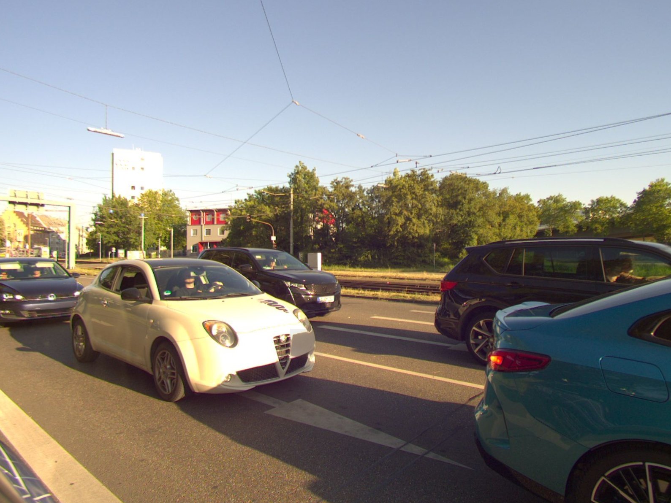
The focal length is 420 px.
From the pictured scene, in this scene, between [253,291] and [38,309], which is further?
[38,309]

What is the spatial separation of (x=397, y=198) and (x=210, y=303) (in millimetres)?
43989

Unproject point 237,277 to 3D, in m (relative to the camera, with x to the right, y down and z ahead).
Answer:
(-1.33, 0.35, 5.81)

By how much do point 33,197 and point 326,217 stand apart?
30817 millimetres

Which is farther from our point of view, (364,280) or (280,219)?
(280,219)

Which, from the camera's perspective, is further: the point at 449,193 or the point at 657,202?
the point at 657,202

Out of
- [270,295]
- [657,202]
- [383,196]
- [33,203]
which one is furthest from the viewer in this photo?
[657,202]

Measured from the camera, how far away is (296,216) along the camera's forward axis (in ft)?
209

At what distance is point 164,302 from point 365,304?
29.9ft

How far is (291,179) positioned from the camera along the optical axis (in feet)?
208

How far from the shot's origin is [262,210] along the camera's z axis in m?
64.2

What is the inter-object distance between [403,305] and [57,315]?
8.72 m

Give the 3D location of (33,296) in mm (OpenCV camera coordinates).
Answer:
(-6183, 897, 8730)

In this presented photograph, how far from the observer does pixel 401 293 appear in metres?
16.7

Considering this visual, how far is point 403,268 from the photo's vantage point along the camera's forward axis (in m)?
47.6

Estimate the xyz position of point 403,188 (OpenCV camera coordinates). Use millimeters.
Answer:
(7594, -6786, 46879)

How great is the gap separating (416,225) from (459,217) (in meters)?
5.00

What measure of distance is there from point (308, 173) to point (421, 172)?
20.6 meters

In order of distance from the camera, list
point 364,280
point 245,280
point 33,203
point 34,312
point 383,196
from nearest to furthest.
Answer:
point 245,280
point 34,312
point 364,280
point 33,203
point 383,196

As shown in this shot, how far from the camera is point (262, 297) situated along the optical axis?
16.7 ft

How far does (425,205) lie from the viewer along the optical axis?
4795 centimetres

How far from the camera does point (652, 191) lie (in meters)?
70.6

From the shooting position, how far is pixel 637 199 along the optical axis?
75283 millimetres
